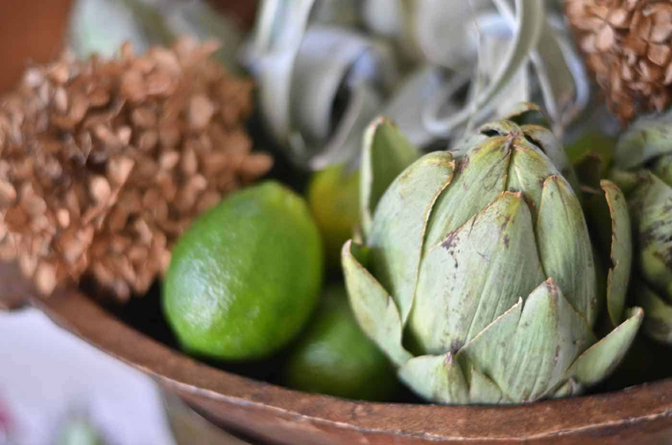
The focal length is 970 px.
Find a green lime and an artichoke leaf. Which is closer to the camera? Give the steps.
Green lime: pixel (245, 274), depth ≈ 33.6 cm
Artichoke leaf: pixel (406, 225), depth ≈ 30.5 cm
Compare the depths: 30.5 < 33.6
Answer: artichoke leaf
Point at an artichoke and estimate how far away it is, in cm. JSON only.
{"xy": [486, 267], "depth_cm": 28.5}
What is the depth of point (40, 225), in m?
0.352
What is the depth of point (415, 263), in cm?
30.1
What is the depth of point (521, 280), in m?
0.286
